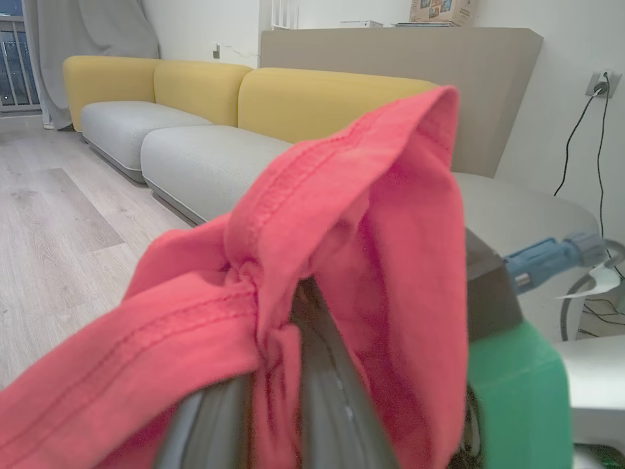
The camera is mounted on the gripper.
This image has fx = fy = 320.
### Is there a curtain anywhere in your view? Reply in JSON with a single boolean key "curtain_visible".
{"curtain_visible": true}

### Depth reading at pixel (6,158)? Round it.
1.9 m.

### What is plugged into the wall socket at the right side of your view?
A plug with a dark cord is plugged into the wall socket on the right.

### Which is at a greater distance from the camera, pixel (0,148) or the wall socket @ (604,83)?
Pixel (0,148).

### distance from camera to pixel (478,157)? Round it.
1.3 m.

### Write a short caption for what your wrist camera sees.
A gripper holds up a piece of pinkish-red fabric in a living room with a yellow and light grey sofa.

